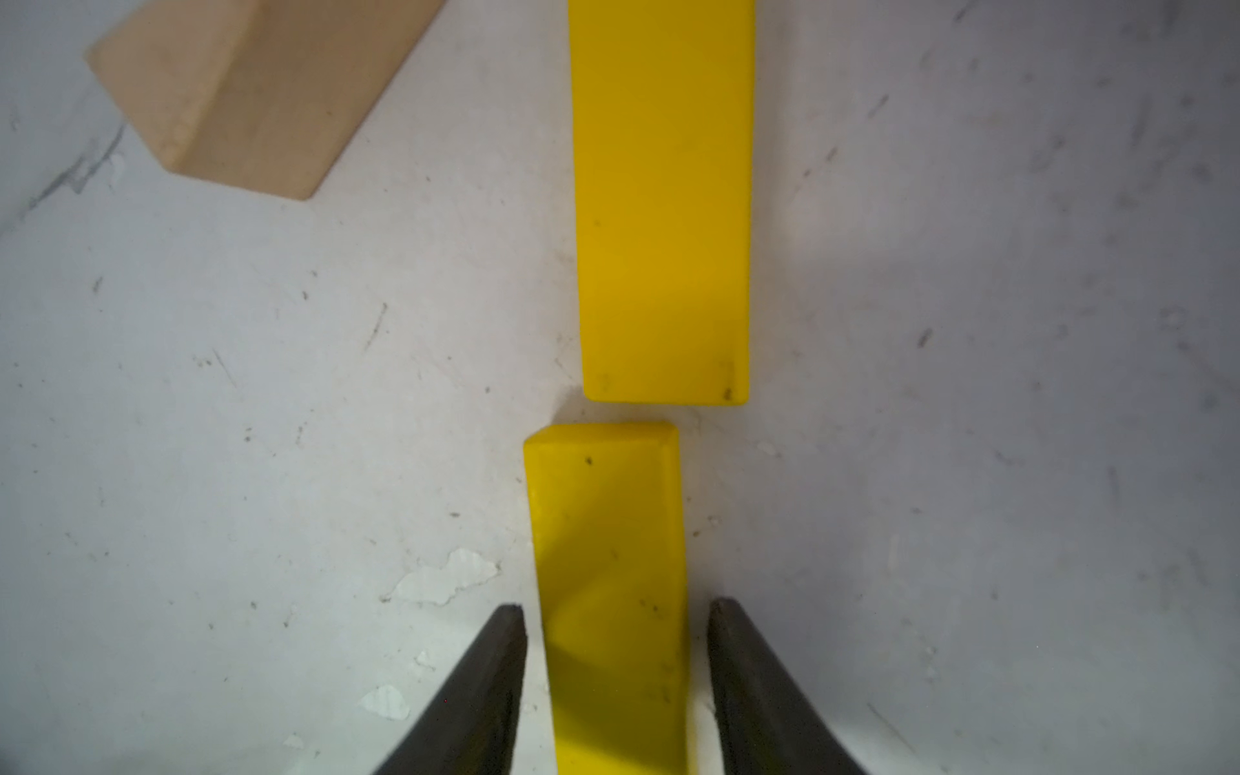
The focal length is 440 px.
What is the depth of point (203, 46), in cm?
7.7
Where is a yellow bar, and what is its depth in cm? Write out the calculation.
Pixel: (600, 472)
Edges: (541, 605), (686, 596)
Apparent size = √((686 − 541)² + (605 − 596)²) = 145 px
Physical size ≈ 3.0 cm
Depth = focal length × physical size / apparent size = 440 × 3.0 / 145 = 9.1 cm
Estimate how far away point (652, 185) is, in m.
0.073
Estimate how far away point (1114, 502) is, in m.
0.075
